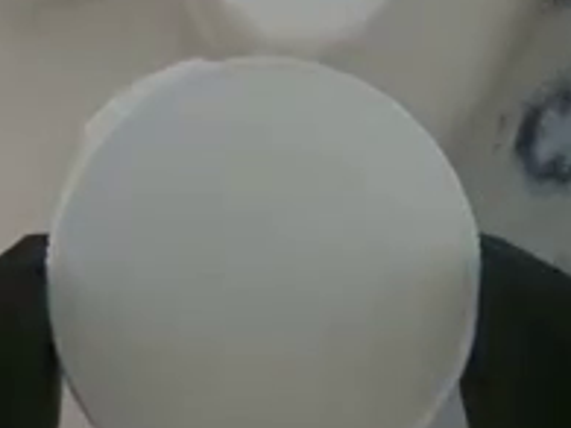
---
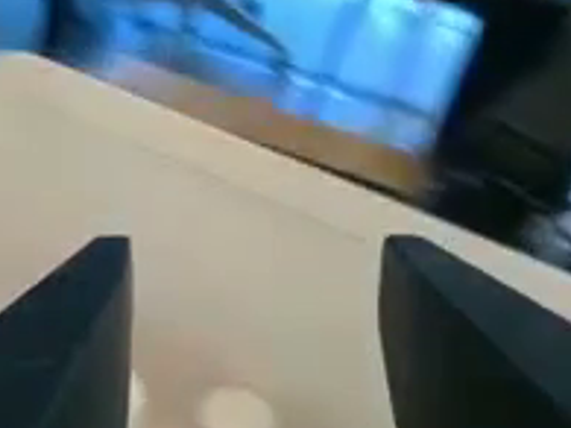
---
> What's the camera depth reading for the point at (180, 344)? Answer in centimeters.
Approximately 56.0 centimeters
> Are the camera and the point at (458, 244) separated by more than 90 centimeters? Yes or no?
No
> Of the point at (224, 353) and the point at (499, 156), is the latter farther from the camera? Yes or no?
Yes
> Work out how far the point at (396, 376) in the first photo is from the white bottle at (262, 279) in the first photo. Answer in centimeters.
Approximately 1.8 centimeters
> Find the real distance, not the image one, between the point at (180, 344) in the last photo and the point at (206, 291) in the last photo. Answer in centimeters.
Approximately 4.4 centimeters
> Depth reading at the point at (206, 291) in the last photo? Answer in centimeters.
Approximately 53.6 centimeters
